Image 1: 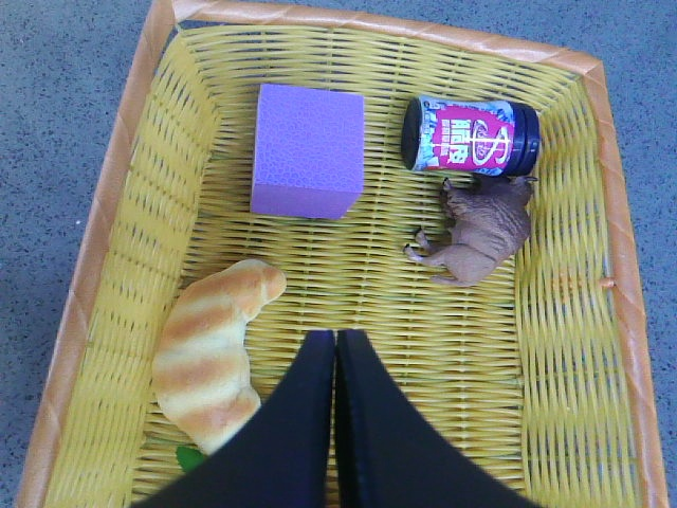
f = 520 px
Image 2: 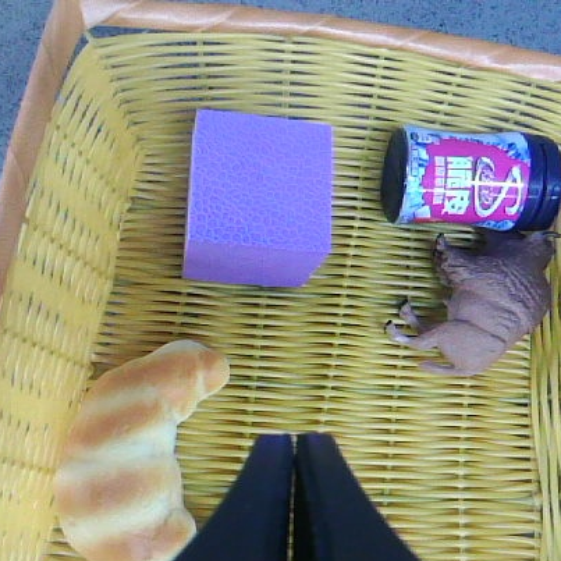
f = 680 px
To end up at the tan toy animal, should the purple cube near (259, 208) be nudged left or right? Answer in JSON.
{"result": "right"}
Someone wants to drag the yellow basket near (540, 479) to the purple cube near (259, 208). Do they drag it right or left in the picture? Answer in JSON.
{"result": "left"}
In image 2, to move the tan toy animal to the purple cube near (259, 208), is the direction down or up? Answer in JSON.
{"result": "up"}
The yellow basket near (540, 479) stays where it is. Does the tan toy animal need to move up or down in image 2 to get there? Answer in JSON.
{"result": "down"}
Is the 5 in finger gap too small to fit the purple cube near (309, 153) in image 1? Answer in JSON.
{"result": false}
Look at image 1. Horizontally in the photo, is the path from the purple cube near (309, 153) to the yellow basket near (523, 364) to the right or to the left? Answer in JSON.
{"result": "right"}
